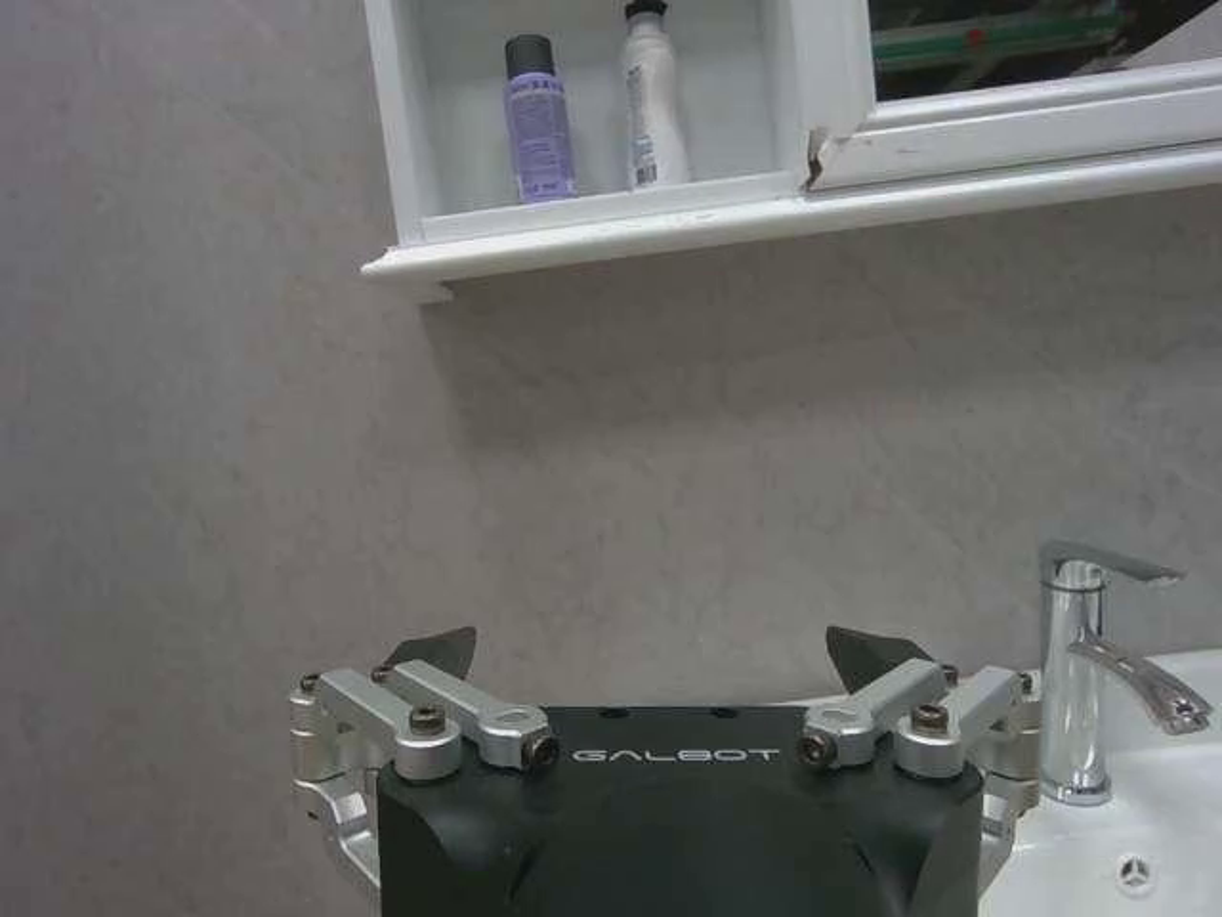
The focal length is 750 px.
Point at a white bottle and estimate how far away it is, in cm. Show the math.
Pixel: (652, 71)
Endpoints: (628, 95), (676, 92)
Size in pixels = sqrt((676 - 628)^2 + (95 - 92)^2) = 48 px
True size ≈ 3.6 cm
Distance from the camera = focal length * true size / size in pixels = 750 * 3.6 / 48 = 56.2 cm
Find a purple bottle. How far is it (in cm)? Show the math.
Pixel: (537, 113)
Endpoints: (509, 121), (565, 114)
Size in pixels = sqrt((565 - 509)^2 + (121 - 114)^2) = 56 px
True size ≈ 4.1 cm
Distance from the camera = focal length * true size / size in pixels = 750 * 4.1 / 56 = 54.9 cm
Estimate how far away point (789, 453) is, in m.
0.62
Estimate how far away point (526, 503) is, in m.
0.63
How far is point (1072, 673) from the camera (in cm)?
54.7
